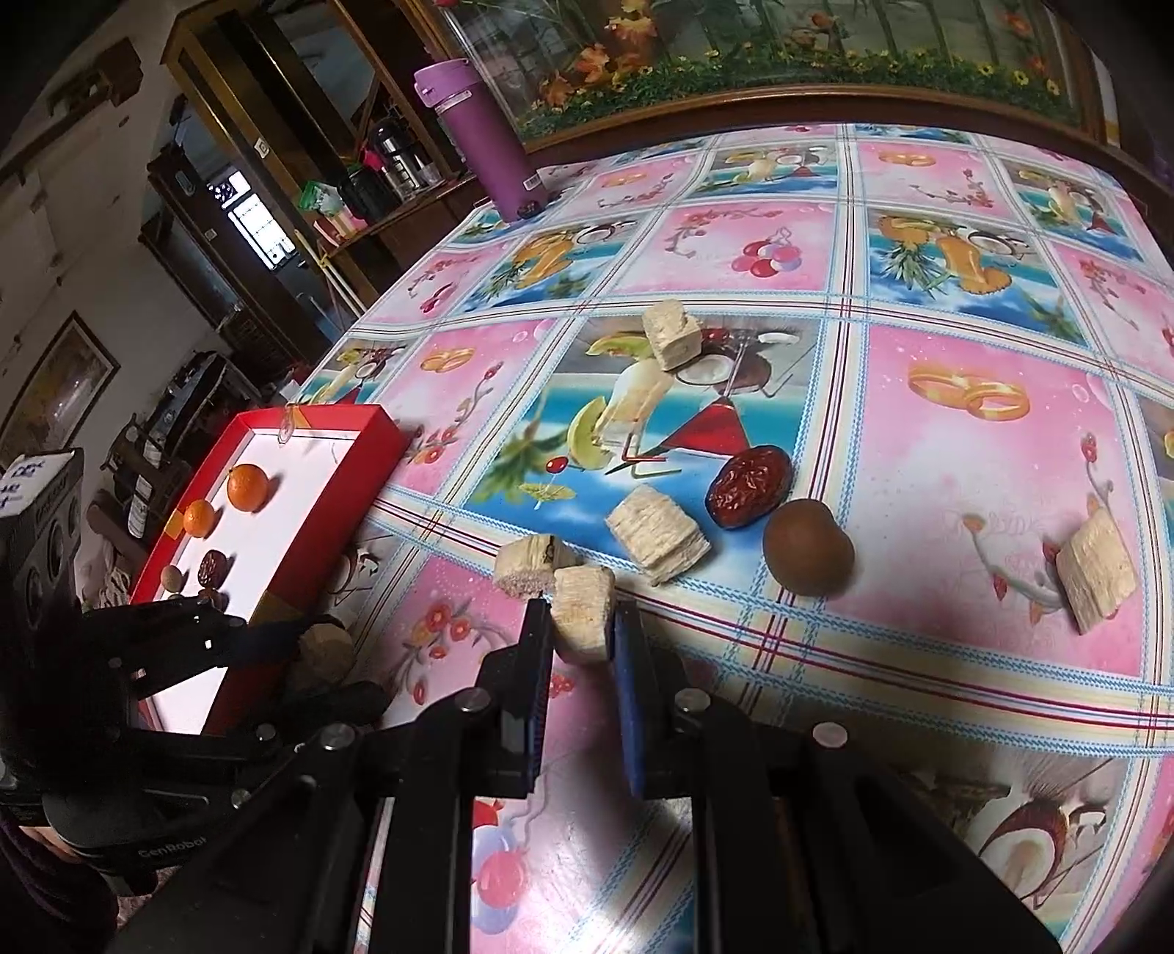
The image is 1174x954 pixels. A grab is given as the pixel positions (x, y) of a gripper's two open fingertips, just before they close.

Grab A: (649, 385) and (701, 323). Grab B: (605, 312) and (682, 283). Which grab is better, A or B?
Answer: A

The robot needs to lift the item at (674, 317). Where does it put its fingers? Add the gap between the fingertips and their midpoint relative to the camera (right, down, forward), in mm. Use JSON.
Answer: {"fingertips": [[632, 365], [729, 336]], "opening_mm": 43, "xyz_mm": [41, -61, 179]}

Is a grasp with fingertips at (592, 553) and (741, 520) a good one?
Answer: Yes

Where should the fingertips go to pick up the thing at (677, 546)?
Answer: [[610, 597], [712, 502]]

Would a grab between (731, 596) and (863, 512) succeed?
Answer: Yes

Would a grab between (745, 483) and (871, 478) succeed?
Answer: No

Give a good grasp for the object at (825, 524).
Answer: [[737, 556], [877, 558]]

